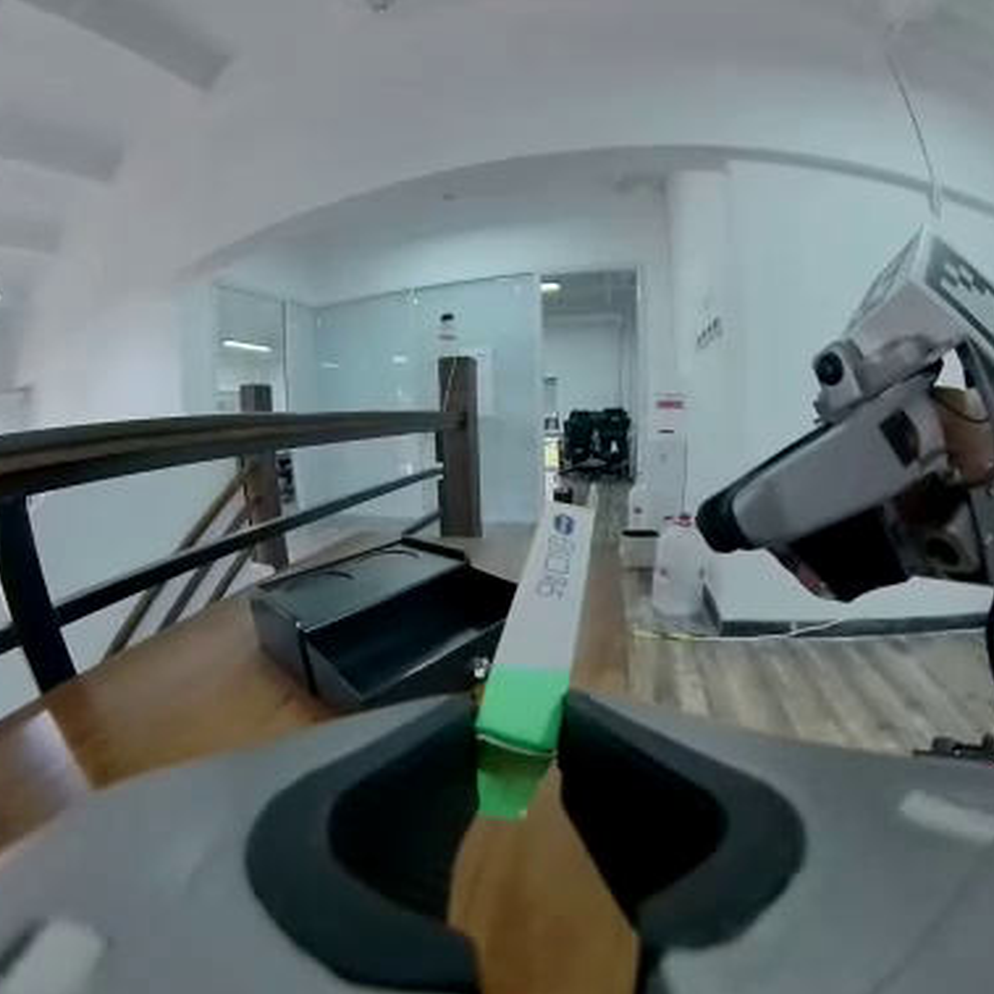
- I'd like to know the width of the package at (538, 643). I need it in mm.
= 21
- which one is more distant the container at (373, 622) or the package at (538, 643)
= container
